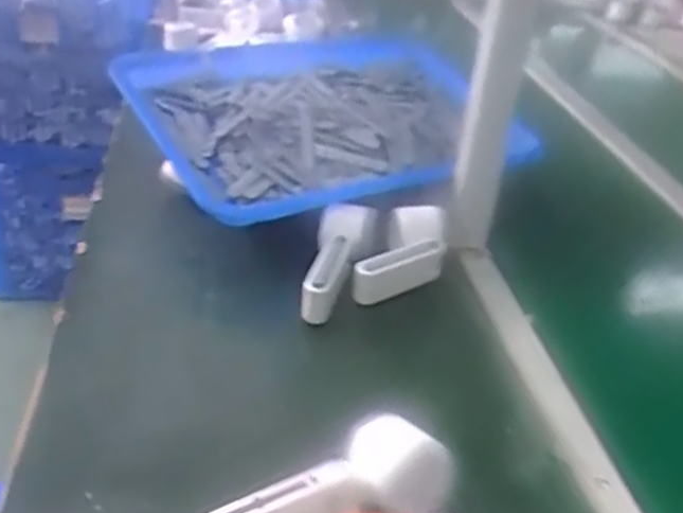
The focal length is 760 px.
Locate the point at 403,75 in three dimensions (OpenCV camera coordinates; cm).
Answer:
(7.9, -22.8, 96.1)

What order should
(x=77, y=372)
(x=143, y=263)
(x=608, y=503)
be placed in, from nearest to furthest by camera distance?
(x=608, y=503)
(x=77, y=372)
(x=143, y=263)

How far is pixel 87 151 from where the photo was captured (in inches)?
52.25

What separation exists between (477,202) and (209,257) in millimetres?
296

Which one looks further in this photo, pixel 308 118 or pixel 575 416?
pixel 308 118

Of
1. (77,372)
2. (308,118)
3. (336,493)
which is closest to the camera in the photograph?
(336,493)

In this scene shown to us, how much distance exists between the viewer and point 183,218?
73.8cm

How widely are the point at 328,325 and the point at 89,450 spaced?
0.769 ft

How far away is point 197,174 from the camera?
741 mm

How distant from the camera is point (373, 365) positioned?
2.148 ft

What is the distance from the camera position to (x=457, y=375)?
2.089ft

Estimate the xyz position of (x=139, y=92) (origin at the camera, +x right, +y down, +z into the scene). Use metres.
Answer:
(-0.221, -0.178, 0.826)

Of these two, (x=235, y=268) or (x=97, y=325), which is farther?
(x=235, y=268)

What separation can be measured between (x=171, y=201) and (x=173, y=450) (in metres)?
0.284

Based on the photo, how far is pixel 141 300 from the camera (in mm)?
670

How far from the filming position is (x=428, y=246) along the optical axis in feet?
2.385

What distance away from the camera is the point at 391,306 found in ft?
2.292

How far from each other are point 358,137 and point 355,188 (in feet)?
0.280

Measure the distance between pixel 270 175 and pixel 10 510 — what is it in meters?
0.385

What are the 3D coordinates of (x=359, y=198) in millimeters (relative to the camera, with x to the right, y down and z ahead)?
(18, -57, 746)

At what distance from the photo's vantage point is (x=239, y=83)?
2.696ft

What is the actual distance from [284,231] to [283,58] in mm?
262

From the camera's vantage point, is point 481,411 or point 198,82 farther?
point 198,82
